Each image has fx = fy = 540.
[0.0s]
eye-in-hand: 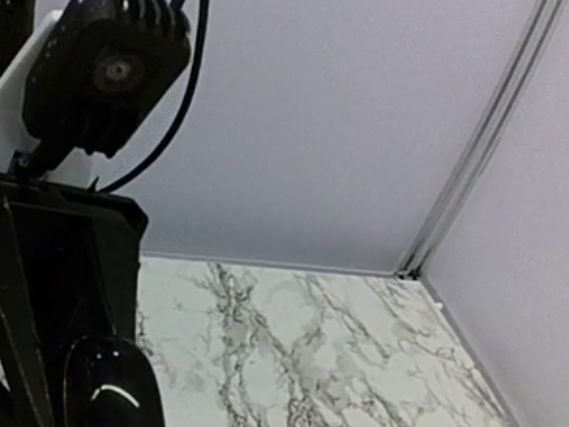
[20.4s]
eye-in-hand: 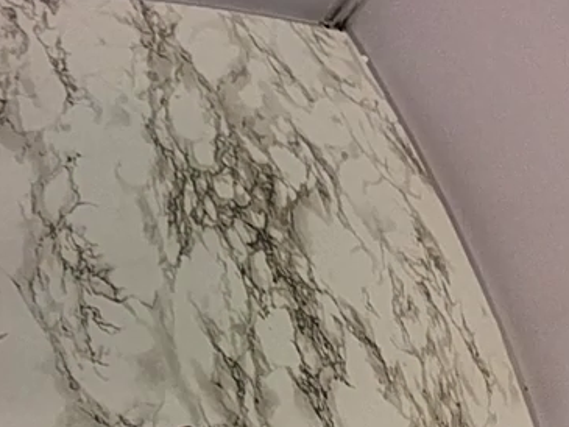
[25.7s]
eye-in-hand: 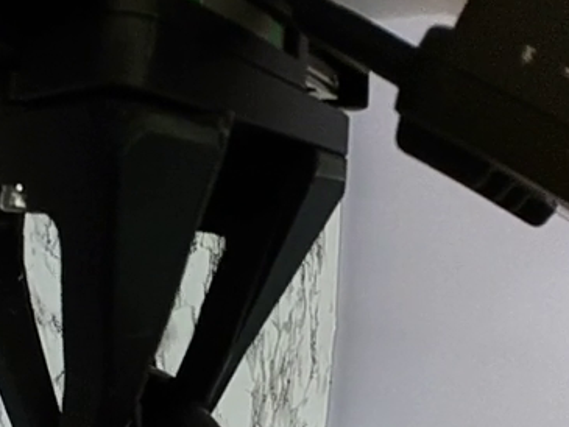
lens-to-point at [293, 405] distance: 66 centimetres
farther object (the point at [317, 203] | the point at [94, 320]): The point at [317, 203]
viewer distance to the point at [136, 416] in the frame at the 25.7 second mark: 9 centimetres
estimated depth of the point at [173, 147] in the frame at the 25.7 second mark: 7 centimetres
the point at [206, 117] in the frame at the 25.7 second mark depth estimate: 7 centimetres
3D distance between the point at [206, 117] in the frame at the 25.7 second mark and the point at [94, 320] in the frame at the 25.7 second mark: 3 centimetres
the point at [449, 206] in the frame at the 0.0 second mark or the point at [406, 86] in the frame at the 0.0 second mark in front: The point at [406, 86] in the frame at the 0.0 second mark
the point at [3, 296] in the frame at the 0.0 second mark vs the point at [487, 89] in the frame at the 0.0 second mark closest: The point at [3, 296] in the frame at the 0.0 second mark
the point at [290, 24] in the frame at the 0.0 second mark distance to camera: 63 centimetres
